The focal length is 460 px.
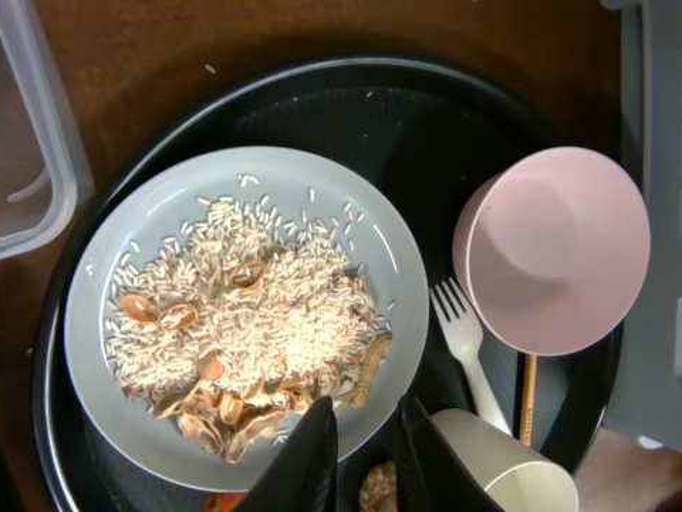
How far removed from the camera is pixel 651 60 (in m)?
0.272

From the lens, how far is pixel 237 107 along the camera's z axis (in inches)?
9.17

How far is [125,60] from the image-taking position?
23.0cm

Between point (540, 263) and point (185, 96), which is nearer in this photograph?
point (185, 96)

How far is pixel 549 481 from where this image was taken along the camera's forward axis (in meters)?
0.250

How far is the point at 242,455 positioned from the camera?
0.863 ft

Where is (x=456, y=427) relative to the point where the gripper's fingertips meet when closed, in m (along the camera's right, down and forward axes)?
(0.067, 0.073, 0.188)

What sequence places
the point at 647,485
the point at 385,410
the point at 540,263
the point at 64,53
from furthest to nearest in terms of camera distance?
the point at 647,485 → the point at 540,263 → the point at 385,410 → the point at 64,53

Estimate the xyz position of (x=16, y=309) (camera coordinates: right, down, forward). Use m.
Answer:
(-0.157, 0.026, 0.232)

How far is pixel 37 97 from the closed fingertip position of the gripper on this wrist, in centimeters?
13.8

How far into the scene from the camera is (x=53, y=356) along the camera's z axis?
8.69 inches

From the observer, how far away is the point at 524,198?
0.294 m

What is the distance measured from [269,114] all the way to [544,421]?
29.1cm

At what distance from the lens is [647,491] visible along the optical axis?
1.288 ft

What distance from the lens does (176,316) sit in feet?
0.777

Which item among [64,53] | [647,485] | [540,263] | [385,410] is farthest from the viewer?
[647,485]

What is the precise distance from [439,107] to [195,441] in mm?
236

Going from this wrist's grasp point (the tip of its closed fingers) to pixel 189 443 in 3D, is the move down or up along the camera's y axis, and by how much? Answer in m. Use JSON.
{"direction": "down", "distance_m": 0.068}

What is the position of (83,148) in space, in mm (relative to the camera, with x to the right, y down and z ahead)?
(-124, -52, 230)

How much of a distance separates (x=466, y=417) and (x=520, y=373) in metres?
0.059

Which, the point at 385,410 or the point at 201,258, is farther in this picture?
the point at 385,410

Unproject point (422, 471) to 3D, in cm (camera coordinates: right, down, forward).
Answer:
(1.1, 3.0, 6.3)

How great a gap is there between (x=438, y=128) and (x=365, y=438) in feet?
0.627

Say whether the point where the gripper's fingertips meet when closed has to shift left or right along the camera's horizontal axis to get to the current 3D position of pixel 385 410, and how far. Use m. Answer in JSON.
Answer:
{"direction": "right", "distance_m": 0.022}

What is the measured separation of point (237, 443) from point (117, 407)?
2.57 inches

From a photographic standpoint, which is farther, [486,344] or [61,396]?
[486,344]

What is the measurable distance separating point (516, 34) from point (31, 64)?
26.2cm
